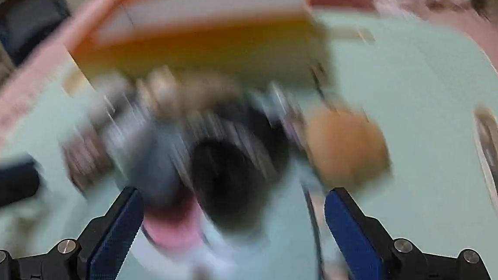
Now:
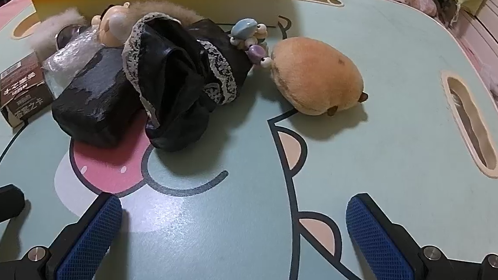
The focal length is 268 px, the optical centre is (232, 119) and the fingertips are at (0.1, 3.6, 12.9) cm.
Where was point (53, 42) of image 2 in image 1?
[107, 113]
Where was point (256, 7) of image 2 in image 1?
[290, 63]
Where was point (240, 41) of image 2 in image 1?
[276, 122]
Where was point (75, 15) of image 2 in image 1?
[121, 81]
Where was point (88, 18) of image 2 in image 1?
[133, 80]
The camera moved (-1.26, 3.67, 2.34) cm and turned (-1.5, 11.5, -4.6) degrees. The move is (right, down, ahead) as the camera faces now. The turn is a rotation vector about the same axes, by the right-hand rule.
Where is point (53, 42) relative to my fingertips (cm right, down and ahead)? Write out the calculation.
In image 1: (107, 113)
Lens distortion: too large to triangulate
Depth by eye ≈ 16.6 cm
Right of the camera ≈ -13.7 cm
Down from the camera ≈ -5.9 cm
Offset = (right, down, depth) - fingertips = (-13.7, -5.9, 16.6) - (0.1, 3.6, 12.9) = (-13.8, -9.5, 3.7) cm
Is that point where the fingertips would close? no
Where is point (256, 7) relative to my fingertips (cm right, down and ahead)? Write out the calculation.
In image 1: (290, 63)
Lens distortion: too large to triangulate
Depth by eye ≈ 19.7 cm
Right of the camera ≈ 1.9 cm
Down from the camera ≈ -8.9 cm
Offset = (right, down, depth) - fingertips = (1.9, -8.9, 19.7) - (0.1, 3.6, 12.9) = (1.8, -12.5, 6.8) cm
Is that point where the fingertips would close? no
